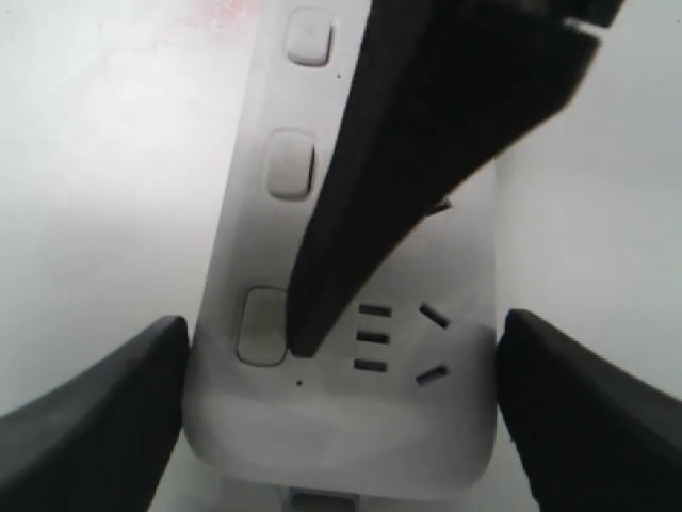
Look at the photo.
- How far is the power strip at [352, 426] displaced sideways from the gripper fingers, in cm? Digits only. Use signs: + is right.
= +0.1
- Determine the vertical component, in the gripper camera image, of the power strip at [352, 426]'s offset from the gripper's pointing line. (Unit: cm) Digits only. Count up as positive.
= -0.3
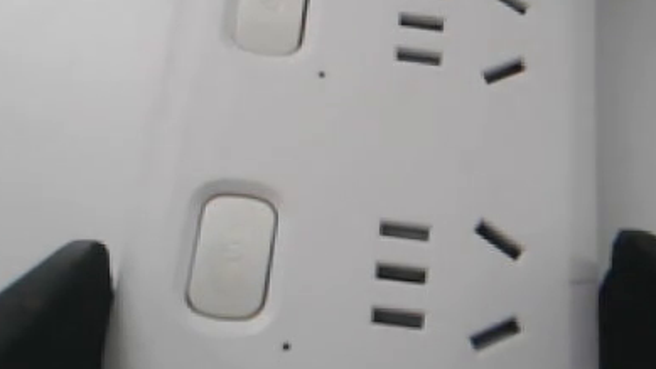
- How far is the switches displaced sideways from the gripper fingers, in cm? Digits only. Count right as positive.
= -1.4
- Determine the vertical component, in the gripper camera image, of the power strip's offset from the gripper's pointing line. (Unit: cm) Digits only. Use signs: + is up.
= +2.8
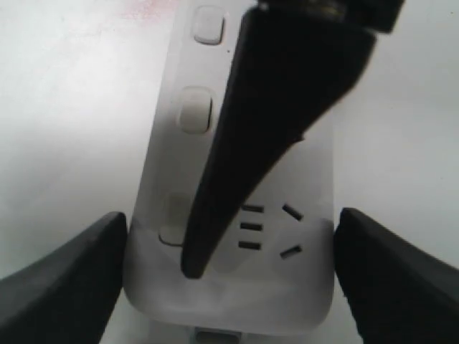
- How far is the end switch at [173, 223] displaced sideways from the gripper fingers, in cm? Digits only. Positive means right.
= -1.8
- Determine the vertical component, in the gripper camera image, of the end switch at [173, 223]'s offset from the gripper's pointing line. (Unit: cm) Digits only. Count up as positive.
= +1.5
